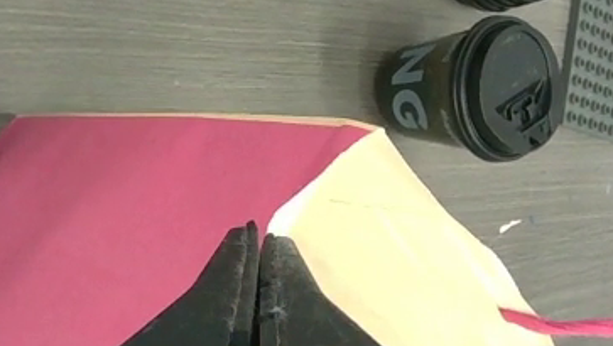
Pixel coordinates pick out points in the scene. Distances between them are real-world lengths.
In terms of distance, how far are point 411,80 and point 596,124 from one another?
271 mm

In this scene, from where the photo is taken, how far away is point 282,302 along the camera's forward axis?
0.343 ft

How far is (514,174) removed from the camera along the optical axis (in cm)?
61.3

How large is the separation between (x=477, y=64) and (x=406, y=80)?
0.06m

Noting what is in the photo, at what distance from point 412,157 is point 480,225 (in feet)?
0.31

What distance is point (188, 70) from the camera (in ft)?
1.41

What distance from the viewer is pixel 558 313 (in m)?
0.66

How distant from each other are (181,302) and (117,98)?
32.0 cm

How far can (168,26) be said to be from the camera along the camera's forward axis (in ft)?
1.37

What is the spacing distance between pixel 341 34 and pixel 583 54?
0.26 m

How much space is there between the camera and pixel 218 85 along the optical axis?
442 mm

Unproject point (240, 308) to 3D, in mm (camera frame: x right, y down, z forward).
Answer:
(-9, 19, 103)

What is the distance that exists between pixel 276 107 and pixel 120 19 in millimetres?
116

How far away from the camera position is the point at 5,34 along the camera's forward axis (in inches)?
14.35

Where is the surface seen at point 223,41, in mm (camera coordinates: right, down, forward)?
(-51, -80, 441)

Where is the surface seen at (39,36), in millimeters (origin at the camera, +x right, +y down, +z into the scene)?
(-140, -72, 375)

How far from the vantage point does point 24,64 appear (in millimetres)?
371

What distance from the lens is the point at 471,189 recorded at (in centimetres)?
58.2
